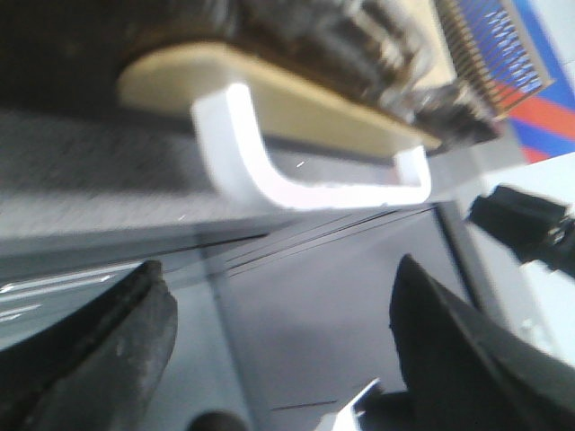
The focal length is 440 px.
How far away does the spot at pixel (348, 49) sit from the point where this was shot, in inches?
It's 3.8 in away.
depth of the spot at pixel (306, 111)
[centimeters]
Depth: 12.5 cm.
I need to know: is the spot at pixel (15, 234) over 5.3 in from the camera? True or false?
true
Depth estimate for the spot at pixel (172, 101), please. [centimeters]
That's 10.0 cm.
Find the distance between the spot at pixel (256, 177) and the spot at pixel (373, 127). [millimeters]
Close to 71 mm.
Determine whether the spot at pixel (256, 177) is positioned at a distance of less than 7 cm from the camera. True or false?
false
